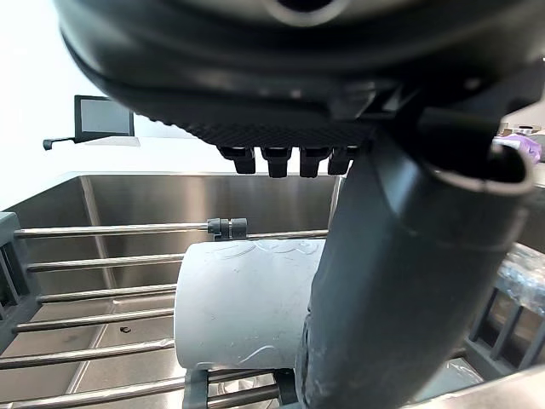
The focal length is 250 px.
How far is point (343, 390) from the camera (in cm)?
7.7
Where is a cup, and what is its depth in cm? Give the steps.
Pixel: (242, 307)
Opposite edges: (249, 241), (249, 368)
Apparent size = 368 − 241 = 127 px
Real size ≈ 6.7 cm
Depth = focal length × real size / apparent size = 250 × 6.7 / 127 = 13.2 cm
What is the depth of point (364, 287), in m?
0.057
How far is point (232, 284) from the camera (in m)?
0.133
